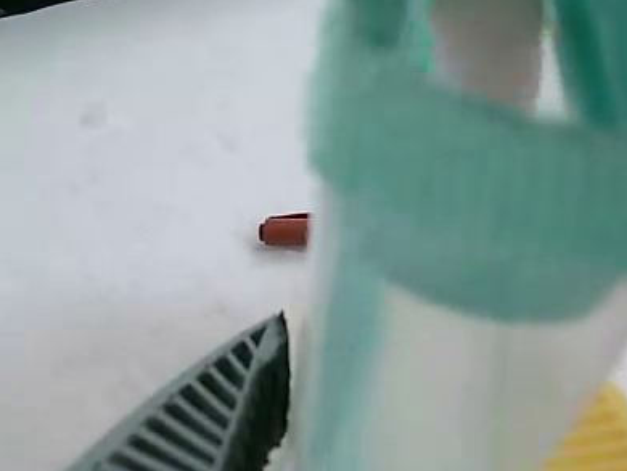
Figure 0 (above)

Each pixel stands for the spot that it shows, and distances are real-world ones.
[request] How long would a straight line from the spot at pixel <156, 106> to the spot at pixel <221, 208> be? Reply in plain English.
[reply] Looks like 85 millimetres.
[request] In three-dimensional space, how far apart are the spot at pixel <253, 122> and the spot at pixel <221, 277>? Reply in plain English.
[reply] ~101 millimetres
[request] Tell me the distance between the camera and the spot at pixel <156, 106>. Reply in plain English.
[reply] I'd estimate 387 millimetres.
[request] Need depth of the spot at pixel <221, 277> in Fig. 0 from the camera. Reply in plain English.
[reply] That's 310 millimetres.
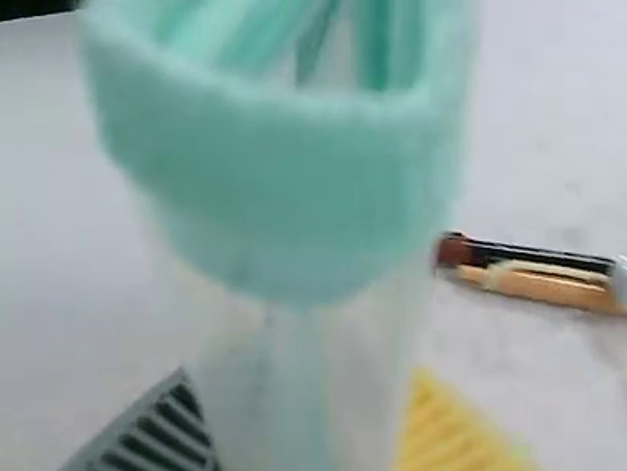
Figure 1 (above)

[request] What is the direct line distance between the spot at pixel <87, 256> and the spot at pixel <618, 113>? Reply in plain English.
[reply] My estimate is 275 millimetres.
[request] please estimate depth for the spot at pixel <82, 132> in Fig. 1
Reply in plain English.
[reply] It's roughly 376 millimetres from the lens.
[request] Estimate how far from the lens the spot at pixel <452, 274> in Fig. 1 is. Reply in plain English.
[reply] It's 308 millimetres away.
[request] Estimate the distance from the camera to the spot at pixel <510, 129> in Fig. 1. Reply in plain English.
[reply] The spot at pixel <510, 129> in Fig. 1 sits about 371 millimetres away.
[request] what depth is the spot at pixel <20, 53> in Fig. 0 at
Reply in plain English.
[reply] Its depth is about 420 millimetres.
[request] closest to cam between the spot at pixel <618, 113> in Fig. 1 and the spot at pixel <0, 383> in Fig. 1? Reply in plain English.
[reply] The spot at pixel <0, 383> in Fig. 1, by the look of it.
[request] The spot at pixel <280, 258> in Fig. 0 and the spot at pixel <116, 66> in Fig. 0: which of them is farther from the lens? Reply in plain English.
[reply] The spot at pixel <116, 66> in Fig. 0 is further away.
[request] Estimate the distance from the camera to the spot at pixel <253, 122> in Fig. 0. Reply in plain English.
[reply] About 376 millimetres.
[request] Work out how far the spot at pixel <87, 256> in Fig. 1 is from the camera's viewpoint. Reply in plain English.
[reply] About 321 millimetres.
